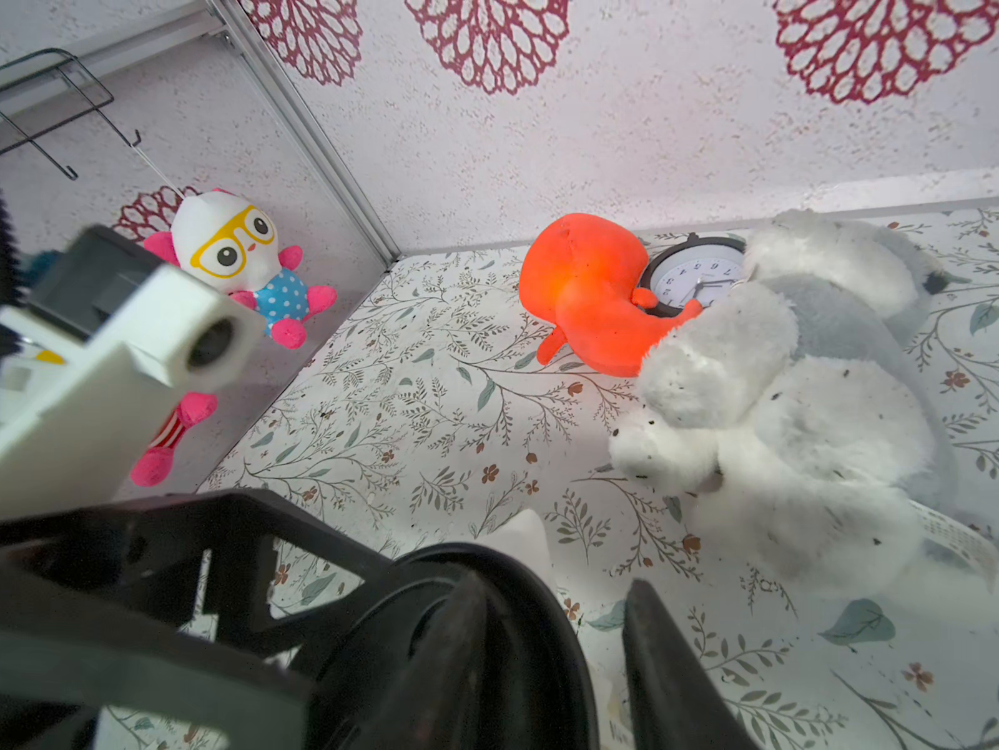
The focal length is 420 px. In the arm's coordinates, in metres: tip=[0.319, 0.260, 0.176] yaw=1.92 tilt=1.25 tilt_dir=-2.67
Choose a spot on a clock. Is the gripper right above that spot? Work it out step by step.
Clock: pixel (695, 269)
Where the gripper would land: (573, 620)
Gap right in the image ≈ 0.079 m
Gap up in the image ≈ 0.315 m
Image right, in the arm's axes = (cos(yaw), sin(yaw)) = (cos(1.92), sin(1.92)) = (-0.342, 0.940)
Image up, in the arm's axes = (-sin(yaw), cos(yaw)) = (-0.940, -0.342)
Move = gap right × image right + gap up × image up = 0.079 × (-0.342, 0.940) + 0.315 × (-0.940, -0.342) = (-0.323, -0.033) m
Target = tip + move = (0.319, 0.260) + (-0.323, -0.033) = (-0.004, 0.227) m
Distance to move = √((-0.323)² + (-0.033)²) = 0.325 m
Lined up (within 0.02 m)? 0.325 ≥ 0.02, so no
